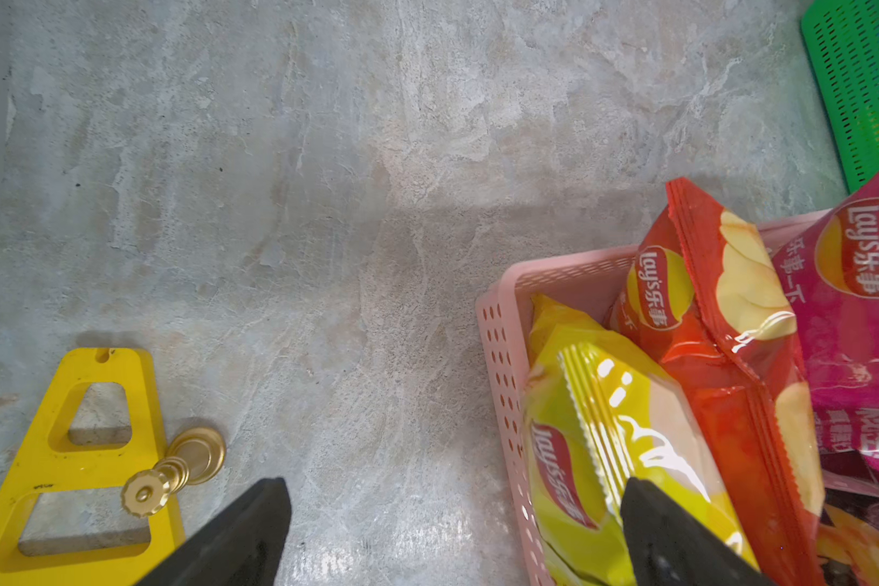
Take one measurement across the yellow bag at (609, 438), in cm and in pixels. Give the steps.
True span: about 6.7 cm
Opposite edges: (526, 458), (694, 419)
Apparent span = sqrt((694 - 526)^2 + (458 - 419)^2) = 172 px
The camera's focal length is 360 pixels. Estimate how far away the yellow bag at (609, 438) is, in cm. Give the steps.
Distance = focal length * true span / apparent span = 360 * 6.7 / 172 = 14.0 cm
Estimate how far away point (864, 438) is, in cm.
18.6
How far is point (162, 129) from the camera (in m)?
0.243
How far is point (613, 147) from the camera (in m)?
0.356
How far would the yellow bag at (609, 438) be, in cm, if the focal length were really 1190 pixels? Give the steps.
Distance = focal length * true span / apparent span = 1190 * 6.7 / 172 = 46.4 cm
